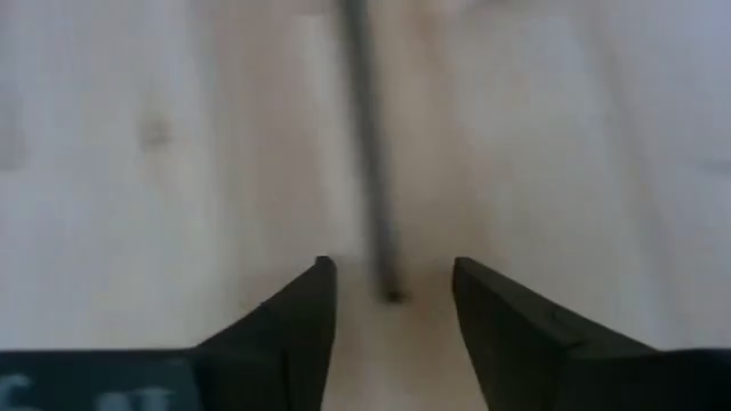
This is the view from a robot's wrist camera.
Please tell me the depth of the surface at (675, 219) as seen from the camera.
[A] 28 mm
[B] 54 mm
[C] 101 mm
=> [C] 101 mm
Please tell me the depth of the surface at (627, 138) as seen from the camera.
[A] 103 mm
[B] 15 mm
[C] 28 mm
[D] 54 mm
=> [A] 103 mm
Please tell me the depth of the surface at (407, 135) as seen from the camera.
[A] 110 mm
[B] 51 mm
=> [A] 110 mm
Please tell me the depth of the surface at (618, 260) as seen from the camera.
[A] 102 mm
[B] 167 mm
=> [A] 102 mm
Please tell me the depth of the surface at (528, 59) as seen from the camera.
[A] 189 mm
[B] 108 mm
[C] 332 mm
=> [B] 108 mm
